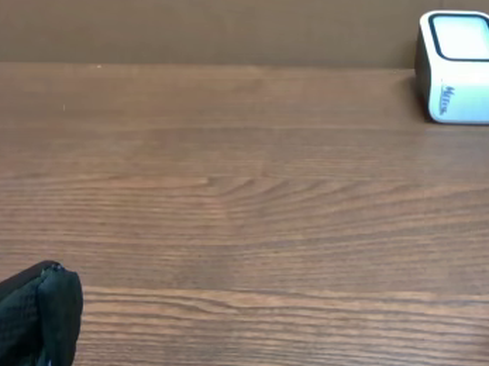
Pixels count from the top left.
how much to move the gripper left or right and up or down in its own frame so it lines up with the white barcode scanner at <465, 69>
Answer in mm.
right: 181 and down: 83
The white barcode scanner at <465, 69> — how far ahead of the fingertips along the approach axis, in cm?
37.9
